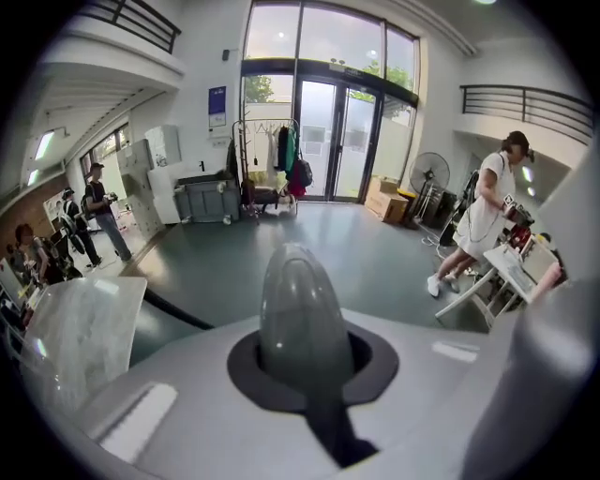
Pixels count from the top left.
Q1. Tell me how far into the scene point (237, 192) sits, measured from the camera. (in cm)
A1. 204 cm

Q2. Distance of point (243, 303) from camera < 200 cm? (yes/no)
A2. yes

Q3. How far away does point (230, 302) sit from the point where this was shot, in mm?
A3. 1049 mm

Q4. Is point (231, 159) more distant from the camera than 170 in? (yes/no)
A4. no

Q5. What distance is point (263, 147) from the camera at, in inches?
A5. 80 in

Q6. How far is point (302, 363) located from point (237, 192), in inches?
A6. 93 in

